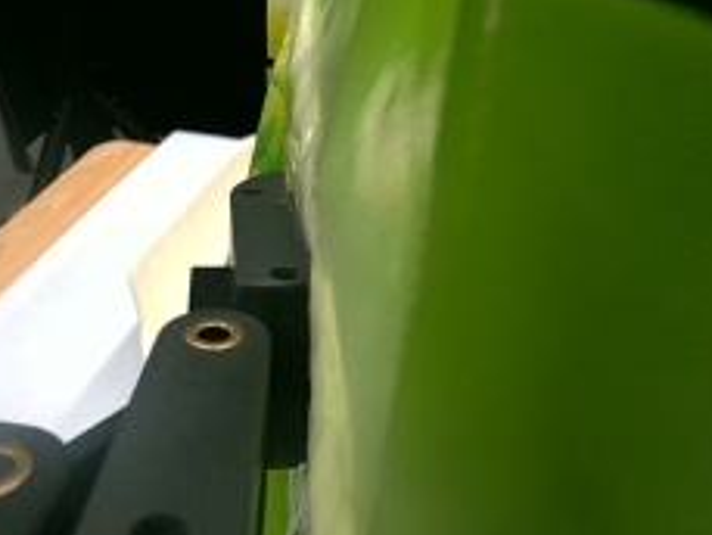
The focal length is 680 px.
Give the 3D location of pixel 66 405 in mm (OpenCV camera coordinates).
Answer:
(-151, 73, 335)

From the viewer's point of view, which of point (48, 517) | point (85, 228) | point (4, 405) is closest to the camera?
point (48, 517)

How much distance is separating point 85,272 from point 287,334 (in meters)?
0.376

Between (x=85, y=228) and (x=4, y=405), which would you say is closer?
(x=4, y=405)

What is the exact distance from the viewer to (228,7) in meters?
1.373

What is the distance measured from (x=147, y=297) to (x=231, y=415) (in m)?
0.279

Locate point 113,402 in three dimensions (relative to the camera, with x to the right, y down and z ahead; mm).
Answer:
(-126, 71, 337)

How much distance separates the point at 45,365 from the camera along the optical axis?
0.357 m

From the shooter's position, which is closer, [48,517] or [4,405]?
[48,517]

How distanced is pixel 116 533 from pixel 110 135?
1.671m

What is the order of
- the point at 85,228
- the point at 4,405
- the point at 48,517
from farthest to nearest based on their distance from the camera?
the point at 85,228
the point at 4,405
the point at 48,517

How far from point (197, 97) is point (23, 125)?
40.0cm

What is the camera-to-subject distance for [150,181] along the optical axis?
0.512 meters

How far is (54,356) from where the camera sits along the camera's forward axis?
1.190 feet

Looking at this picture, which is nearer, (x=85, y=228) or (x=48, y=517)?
(x=48, y=517)

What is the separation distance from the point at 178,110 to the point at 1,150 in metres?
0.721

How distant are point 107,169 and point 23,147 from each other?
1.075 m

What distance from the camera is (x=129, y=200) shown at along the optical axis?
49.0 centimetres

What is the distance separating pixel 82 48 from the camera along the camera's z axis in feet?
4.587

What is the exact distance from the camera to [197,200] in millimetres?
355

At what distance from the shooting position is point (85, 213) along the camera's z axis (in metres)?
0.507

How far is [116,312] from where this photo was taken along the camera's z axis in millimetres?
392

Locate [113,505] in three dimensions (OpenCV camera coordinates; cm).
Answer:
(-2.0, 1.9, 5.2)
